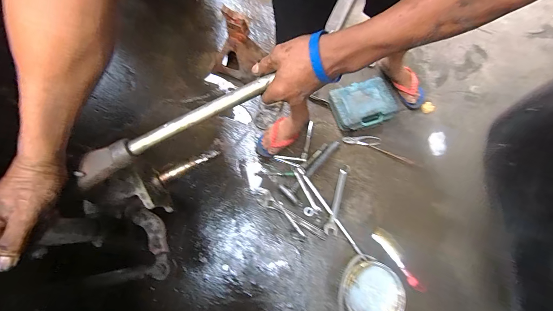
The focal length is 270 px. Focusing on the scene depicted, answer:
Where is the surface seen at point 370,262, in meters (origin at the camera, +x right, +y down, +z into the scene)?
(0.264, 0.300, 0.756)

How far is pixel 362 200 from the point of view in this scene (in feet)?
3.357

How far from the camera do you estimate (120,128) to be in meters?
1.067

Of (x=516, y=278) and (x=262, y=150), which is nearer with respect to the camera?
(x=516, y=278)

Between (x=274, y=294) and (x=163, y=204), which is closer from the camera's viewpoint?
(x=163, y=204)

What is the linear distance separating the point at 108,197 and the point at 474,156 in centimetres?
116.0

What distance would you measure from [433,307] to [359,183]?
45.9 centimetres

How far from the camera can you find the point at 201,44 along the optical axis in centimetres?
119.4

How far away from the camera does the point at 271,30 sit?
1.228 meters

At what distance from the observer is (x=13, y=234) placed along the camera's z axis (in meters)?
0.296

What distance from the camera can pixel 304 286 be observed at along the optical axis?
90.9 cm

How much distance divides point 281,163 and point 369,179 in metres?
0.350

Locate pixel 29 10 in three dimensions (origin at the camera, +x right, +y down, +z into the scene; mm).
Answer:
(-225, -132, 246)

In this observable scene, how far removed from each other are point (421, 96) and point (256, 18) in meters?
0.803

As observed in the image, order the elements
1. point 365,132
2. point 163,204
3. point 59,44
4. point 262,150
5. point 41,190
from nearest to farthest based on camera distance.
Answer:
point 59,44, point 41,190, point 163,204, point 262,150, point 365,132

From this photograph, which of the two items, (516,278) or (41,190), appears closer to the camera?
(41,190)

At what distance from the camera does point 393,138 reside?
109.5 cm

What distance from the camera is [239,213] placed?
975 mm

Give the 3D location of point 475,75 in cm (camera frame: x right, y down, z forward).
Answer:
(85.6, -34.6, 115.8)

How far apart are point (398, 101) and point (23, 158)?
112.8 cm

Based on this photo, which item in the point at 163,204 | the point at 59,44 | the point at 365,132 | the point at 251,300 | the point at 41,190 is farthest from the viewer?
the point at 365,132

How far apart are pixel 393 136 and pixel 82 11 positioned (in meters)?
1.072

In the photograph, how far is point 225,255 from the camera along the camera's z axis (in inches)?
36.53
